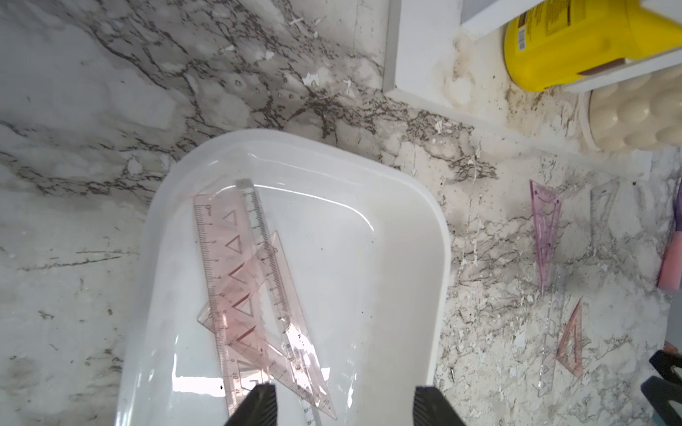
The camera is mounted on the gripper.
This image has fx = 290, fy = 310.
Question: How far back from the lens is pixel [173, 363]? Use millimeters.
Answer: 169 mm

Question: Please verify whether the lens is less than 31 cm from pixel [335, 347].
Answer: yes

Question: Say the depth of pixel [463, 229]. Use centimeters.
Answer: 28.3 cm

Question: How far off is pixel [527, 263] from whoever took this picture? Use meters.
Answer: 0.329 m

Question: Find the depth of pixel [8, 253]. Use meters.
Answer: 0.141 m

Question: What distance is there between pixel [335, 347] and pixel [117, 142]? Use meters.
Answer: 0.188 m

